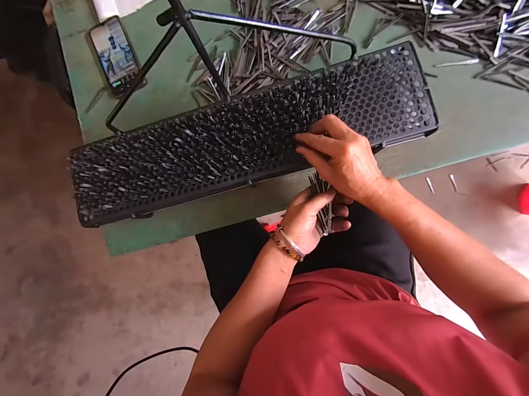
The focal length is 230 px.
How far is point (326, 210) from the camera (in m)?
0.35
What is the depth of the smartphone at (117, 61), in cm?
48.0
